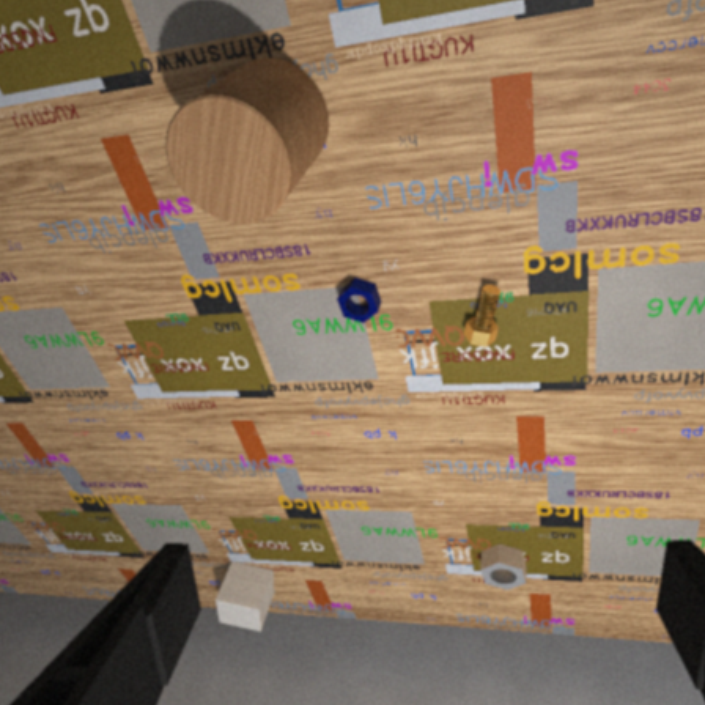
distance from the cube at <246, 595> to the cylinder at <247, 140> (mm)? My estimate is 510 mm.
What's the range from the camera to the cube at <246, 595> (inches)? Somewhere near 25.2 in.
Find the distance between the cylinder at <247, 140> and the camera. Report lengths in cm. Looks like 28.5 cm.
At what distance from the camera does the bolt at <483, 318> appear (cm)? It's roughly 38.8 cm from the lens.
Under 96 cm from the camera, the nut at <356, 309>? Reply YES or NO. YES
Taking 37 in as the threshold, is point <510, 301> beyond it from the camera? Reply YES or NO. NO
